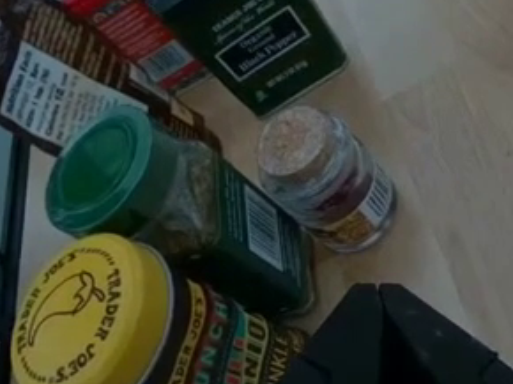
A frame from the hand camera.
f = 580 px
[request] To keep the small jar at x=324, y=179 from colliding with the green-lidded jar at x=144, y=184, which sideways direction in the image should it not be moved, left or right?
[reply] left
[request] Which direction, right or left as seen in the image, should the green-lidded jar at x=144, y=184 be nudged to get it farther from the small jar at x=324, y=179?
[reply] left
